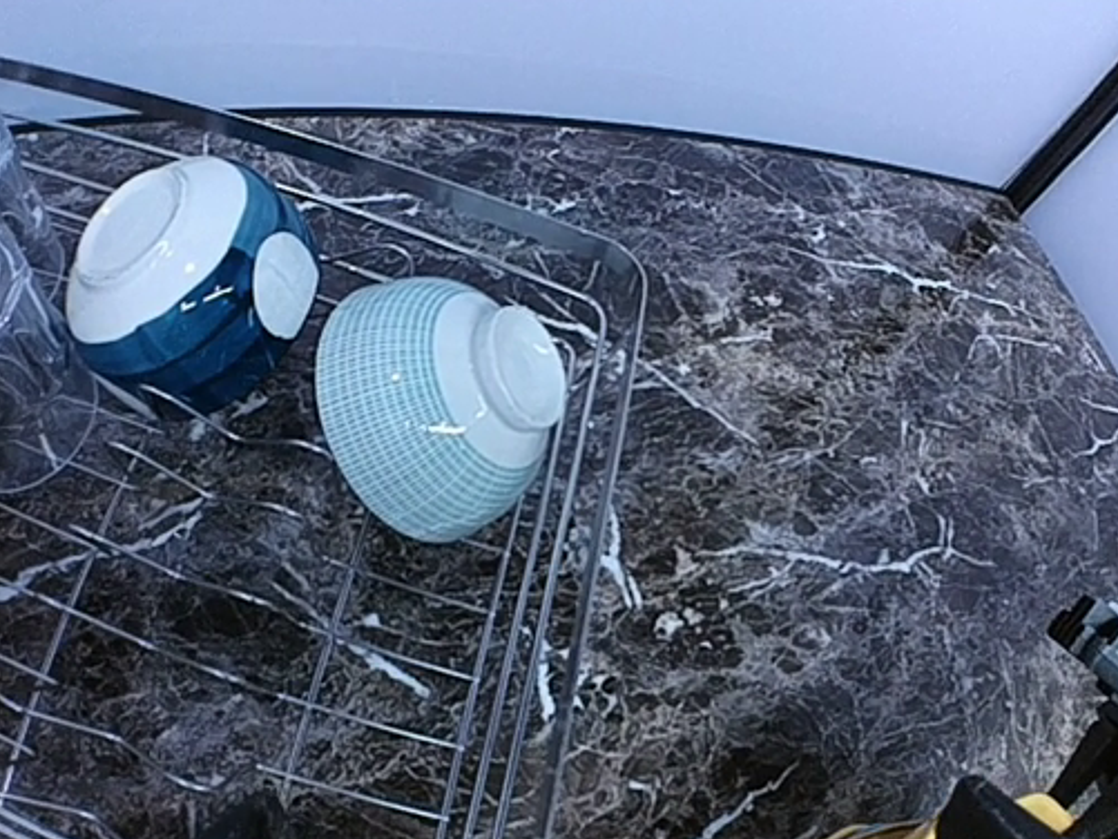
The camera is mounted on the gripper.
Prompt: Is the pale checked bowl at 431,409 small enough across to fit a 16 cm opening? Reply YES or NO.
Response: YES.

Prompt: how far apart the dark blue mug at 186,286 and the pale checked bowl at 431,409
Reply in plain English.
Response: Close to 10.2 cm.

